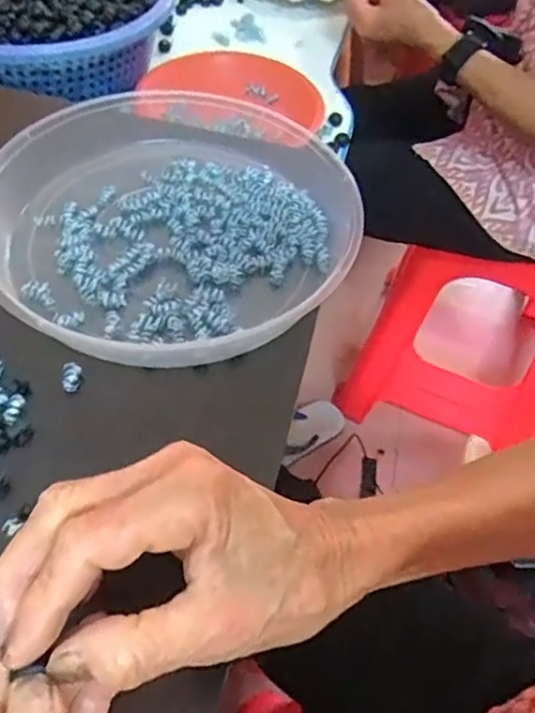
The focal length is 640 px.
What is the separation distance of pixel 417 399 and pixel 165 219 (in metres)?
0.817

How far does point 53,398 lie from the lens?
13.62 inches

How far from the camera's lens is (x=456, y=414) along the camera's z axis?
1.137 meters

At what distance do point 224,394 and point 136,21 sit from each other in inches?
17.46

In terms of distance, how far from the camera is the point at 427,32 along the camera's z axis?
2.226 feet

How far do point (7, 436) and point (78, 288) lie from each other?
0.326 ft

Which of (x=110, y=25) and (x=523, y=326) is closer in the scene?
(x=110, y=25)

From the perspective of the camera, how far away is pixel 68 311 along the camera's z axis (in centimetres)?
36.9

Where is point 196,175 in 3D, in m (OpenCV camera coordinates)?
(-0.051, -0.130, 0.450)

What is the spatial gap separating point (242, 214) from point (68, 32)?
12.54 inches

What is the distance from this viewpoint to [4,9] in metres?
0.579

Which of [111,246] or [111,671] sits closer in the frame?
[111,671]

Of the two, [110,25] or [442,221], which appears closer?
[110,25]

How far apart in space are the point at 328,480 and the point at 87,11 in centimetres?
84.2

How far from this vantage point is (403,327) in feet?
3.439

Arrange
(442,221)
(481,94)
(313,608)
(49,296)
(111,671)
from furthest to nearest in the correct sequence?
(442,221) → (481,94) → (49,296) → (313,608) → (111,671)

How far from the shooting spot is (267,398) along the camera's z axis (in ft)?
1.197

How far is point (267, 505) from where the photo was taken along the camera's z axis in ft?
0.798

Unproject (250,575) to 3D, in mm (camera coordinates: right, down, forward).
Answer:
(-6, 76, 231)

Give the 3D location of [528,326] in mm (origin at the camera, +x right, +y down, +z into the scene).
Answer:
(581, -67, 1420)

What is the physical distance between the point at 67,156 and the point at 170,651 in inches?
14.09

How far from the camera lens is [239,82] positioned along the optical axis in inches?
27.70

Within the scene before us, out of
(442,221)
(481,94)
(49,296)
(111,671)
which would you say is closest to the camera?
(111,671)
